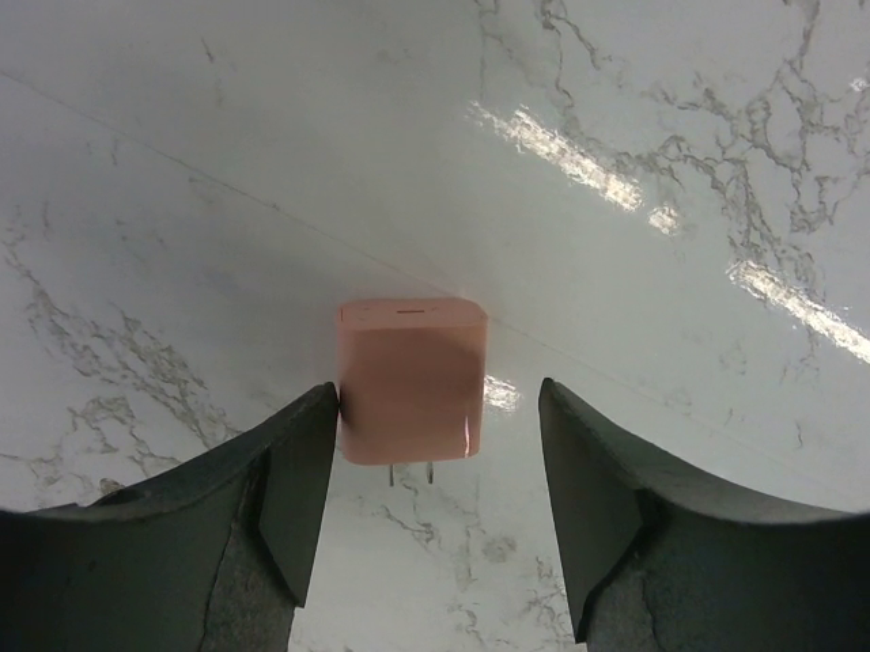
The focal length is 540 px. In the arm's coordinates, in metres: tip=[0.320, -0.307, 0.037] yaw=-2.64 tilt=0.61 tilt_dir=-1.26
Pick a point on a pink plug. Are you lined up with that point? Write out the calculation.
Pink plug: pixel (411, 379)
Going straight down, the gripper lands at: (437, 394)
Error right in the image ≈ -0.007 m
Error up in the image ≈ 0.005 m
Image right, in the arm's axes = (cos(yaw), sin(yaw)) = (cos(-2.64), sin(-2.64)) = (-0.877, -0.481)
Image up, in the arm's axes = (-sin(yaw), cos(yaw)) = (0.481, -0.877)
Move = error right × image right + error up × image up = -0.007 × (-0.877, -0.481) + 0.005 × (0.481, -0.877) = (0.009, -0.001) m
Target = tip + move = (0.320, -0.307) + (0.009, -0.001) = (0.329, -0.308) m
Length of the move = √(0.009² + (-0.001)²) = 0.009 m
Lined up (within 0.02 m)? 0.009 < 0.02, so yes
